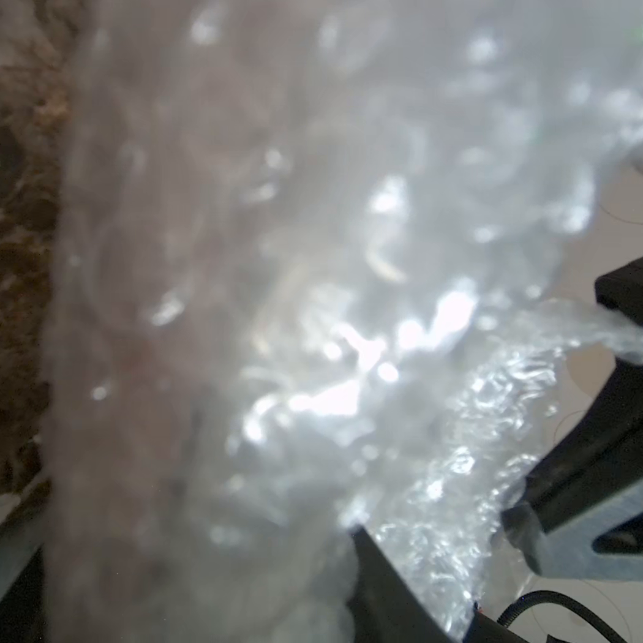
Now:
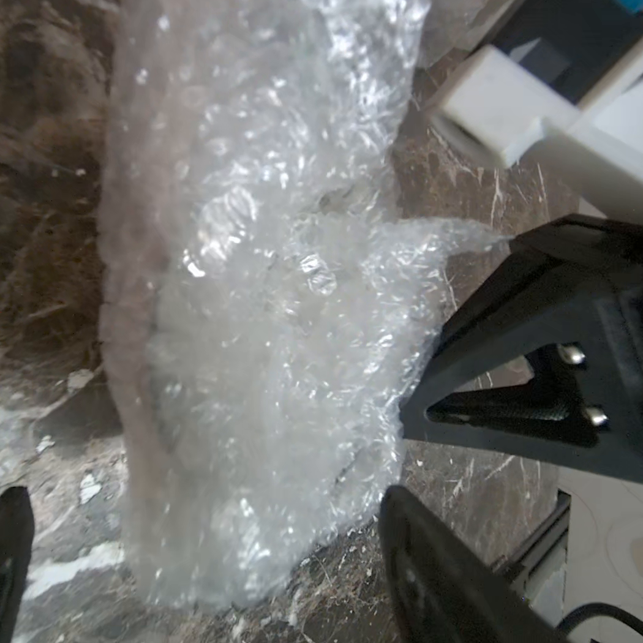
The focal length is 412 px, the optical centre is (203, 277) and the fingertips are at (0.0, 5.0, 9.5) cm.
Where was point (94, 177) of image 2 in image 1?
[16, 172]
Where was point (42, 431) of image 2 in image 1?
out of view
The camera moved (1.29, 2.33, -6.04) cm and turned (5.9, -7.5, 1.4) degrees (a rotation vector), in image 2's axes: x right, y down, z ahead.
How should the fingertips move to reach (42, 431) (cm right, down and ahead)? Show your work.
In image 1: out of view, so can't triangulate
Depth by eye ≈ 14.3 cm
Right of the camera ≈ -5.6 cm
Down from the camera ≈ 5.0 cm
From the fingertips = (right, down, depth) − fingertips = (-5.6, 5.0, 14.3) − (0.0, 5.0, 9.5) = (-5.6, 0.0, 4.8) cm
Would closing now pinch that exact spot? no
